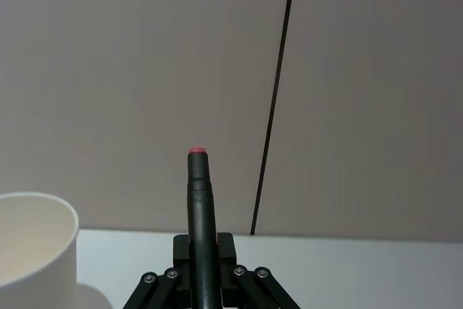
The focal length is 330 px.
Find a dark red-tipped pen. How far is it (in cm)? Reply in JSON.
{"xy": [198, 201], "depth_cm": 17.2}
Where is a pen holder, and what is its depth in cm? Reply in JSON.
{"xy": [0, 271], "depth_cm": 23.1}
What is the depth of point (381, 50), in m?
0.28
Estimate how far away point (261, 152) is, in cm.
33.0
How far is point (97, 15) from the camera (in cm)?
27.8
